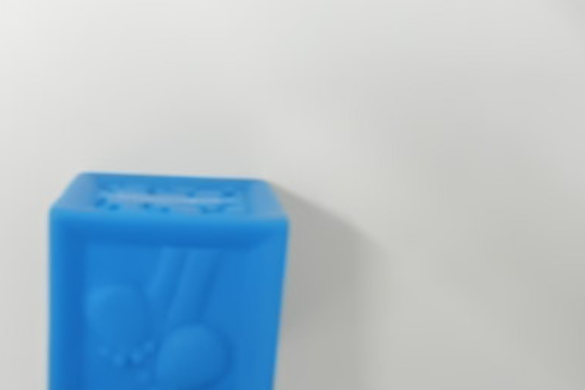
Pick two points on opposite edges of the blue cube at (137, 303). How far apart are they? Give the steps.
Actual size ≈ 5.3 cm
Edge pixels: (50, 300), (280, 310)
Size in pixels = sqrt((280 - 50)^2 + (310 - 300)^2) = 230 px
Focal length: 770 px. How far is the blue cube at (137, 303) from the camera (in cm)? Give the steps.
Depth = focal length * actual size / size in pixels = 770 * 5.3 / 230 = 17.7 cm
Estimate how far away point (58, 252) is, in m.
0.17
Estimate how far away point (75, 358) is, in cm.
17.9
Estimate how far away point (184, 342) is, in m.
0.18
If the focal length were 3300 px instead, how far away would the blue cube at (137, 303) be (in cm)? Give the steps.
Depth = focal length * actual size / size in pixels = 3300 * 5.3 / 230 = 76.0 cm
